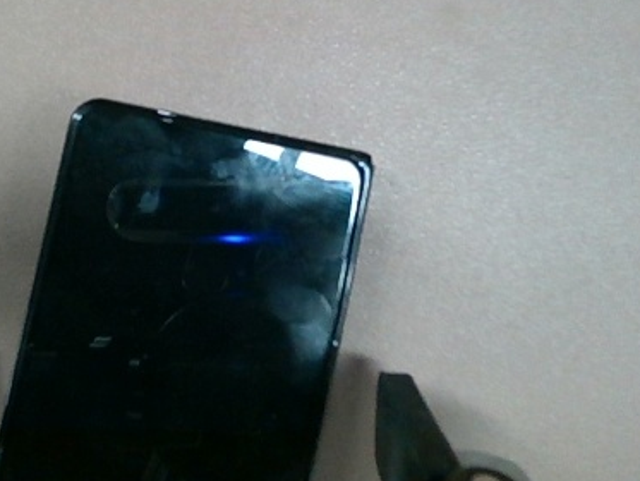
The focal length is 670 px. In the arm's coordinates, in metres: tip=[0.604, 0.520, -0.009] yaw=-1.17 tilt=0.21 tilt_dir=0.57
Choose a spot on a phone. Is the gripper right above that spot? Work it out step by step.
Phone: pixel (184, 330)
Spot straight below the gripper: (187, 385)
Gap right in the image: about 0.002 m
Gap up in the image: about 0.018 m
Image right, in the arm's axes = (cos(yaw), sin(yaw)) = (cos(-1.17), sin(-1.17)) = (0.390, -0.921)
Image up, in the arm's axes = (-sin(yaw), cos(yaw)) = (0.921, 0.390)
Move = gap right * image right + gap up * image up = 0.002 * (0.390, -0.921) + 0.018 * (0.921, 0.390) = (0.017, 0.005) m
New position = tip + move = (0.604, 0.520) + (0.017, 0.005) = (0.621, 0.525) m
Distance to move = sqrt(0.017^2 + 0.005^2) = 0.018 m
Lined up (within 0.02 m)? 0.018 < 0.02, so yes
